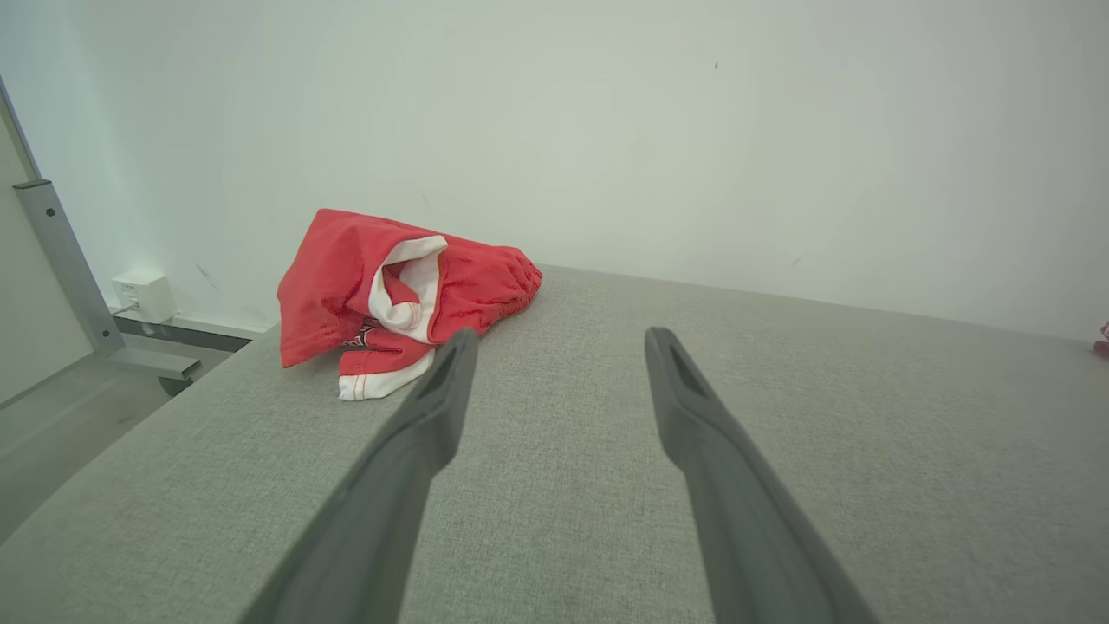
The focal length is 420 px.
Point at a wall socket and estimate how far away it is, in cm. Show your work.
Position in the image: (143, 295)
Edge pixels: (134, 268), (157, 323)
Span in pixels = √((157 − 134)² + (323 − 268)²) = 60 px
Actual span ≈ 11.9 cm
Distance = focal length × actual span ÷ span in pixels = 420 × 11.9 ÷ 60 = 83.3 cm
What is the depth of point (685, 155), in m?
0.591
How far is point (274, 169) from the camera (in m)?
0.677
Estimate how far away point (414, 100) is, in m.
0.604
